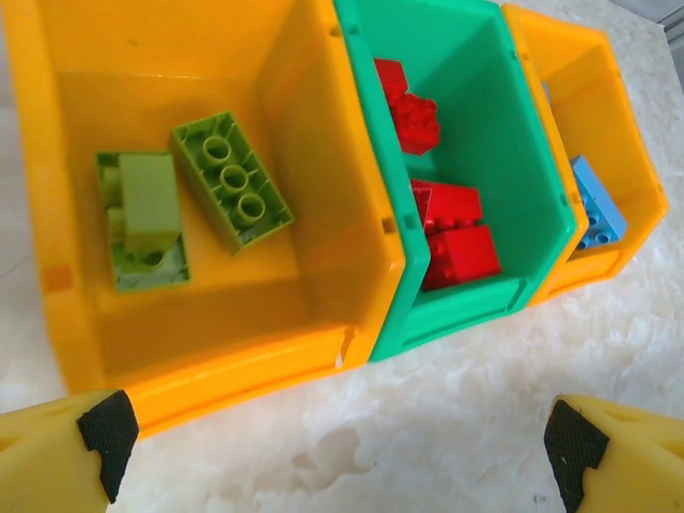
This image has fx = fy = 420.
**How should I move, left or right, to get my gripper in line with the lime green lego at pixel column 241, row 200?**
left

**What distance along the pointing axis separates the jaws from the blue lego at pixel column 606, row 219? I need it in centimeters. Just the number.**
19.9

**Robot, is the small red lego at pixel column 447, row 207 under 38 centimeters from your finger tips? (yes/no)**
Yes

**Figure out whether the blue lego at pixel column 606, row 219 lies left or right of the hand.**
right

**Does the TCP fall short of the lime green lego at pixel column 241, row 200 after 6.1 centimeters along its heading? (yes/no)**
Yes

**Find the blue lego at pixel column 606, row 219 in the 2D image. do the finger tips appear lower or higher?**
Lower

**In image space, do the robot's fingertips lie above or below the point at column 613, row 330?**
Below

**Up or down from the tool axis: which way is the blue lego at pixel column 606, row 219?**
down

